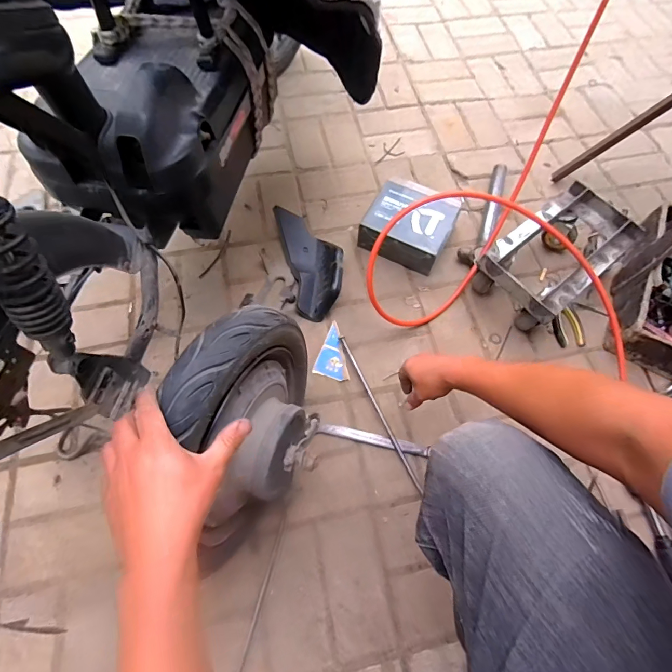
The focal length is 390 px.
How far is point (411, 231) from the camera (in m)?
0.826
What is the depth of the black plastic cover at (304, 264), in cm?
83.9
